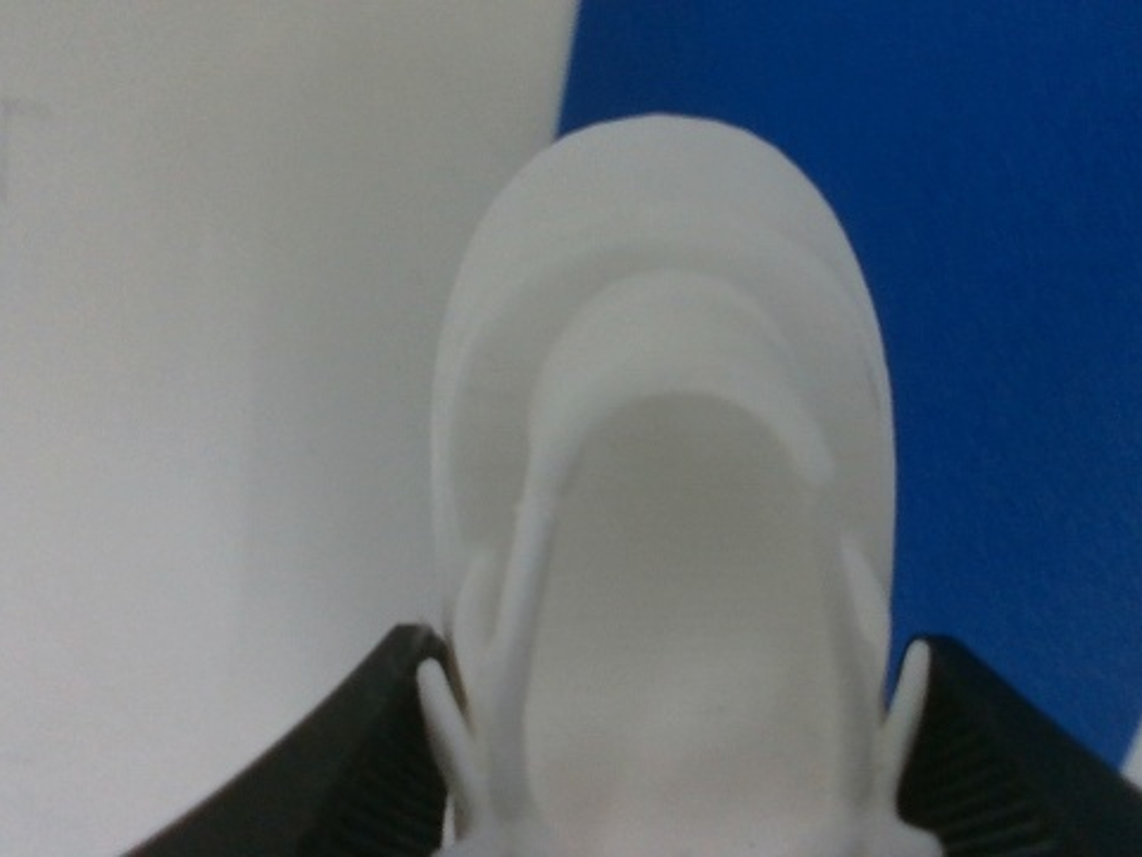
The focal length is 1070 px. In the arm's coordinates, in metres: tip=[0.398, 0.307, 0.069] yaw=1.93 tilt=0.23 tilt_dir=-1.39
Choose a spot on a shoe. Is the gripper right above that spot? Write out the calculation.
Shoe: pixel (667, 546)
Spot straight below the gripper: (676, 684)
Error right in the image: about -0.003 m
Error up in the image: about 0.015 m
Image right, in the arm's axes = (cos(yaw), sin(yaw)) = (cos(1.93), sin(1.93)) = (-0.352, 0.936)
Image up, in the arm's axes = (-sin(yaw), cos(yaw)) = (-0.936, -0.352)
Move = error right * image right + error up * image up = -0.003 * (-0.352, 0.936) + 0.015 * (-0.936, -0.352) = (-0.013, -0.008) m
New position = tip + move = (0.398, 0.307) + (-0.013, -0.008) = (0.385, 0.299) m
Distance to move = sqrt((-0.013)^2 + (-0.008)^2) = 0.015 m
Lined up (within 0.02 m)? 0.015 < 0.02, so yes
